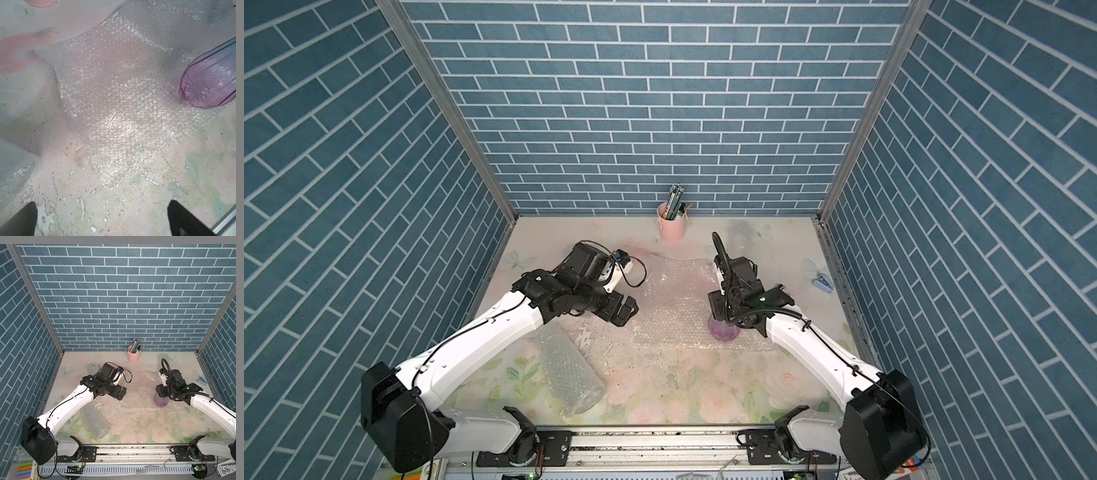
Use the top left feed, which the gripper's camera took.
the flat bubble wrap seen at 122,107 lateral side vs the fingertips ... Right
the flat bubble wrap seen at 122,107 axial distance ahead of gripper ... 0.21 m
